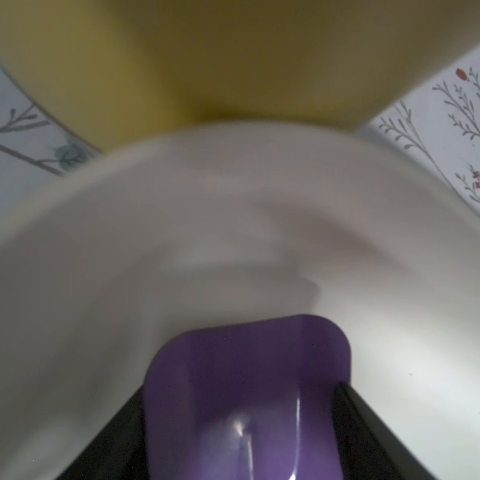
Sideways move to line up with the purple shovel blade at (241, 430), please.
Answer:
Left: 0.1 centimetres.
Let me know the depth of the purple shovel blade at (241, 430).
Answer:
About 7.2 centimetres.
